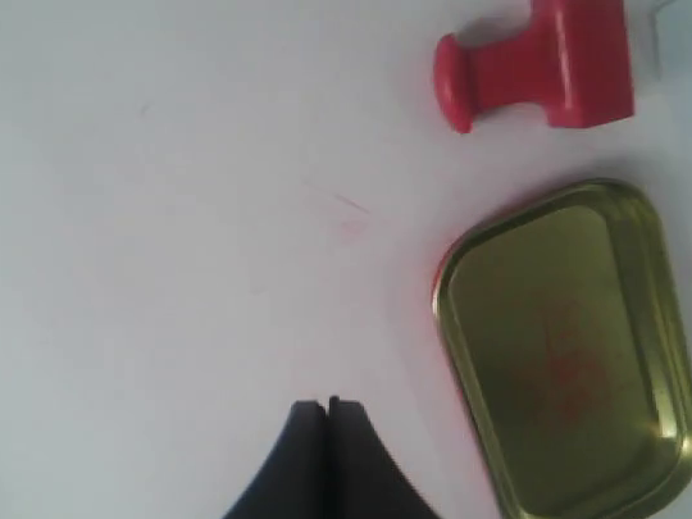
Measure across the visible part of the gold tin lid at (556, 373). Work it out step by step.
Real span ~ 8.5 cm
Endpoints: (468, 403), (681, 331)
Span in the image = sqrt((681 - 468)**2 + (403 - 331)**2) = 225 px
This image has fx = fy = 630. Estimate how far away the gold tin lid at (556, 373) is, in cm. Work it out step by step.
Depth = focal length * real span / span in the image = 630 * 8.5 / 225 = 23.8 cm
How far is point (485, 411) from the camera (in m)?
0.225
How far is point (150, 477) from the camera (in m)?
0.205
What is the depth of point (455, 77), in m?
0.185
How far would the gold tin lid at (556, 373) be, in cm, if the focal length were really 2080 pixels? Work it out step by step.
Depth = focal length * real span / span in the image = 2080 * 8.5 / 225 = 78.6 cm
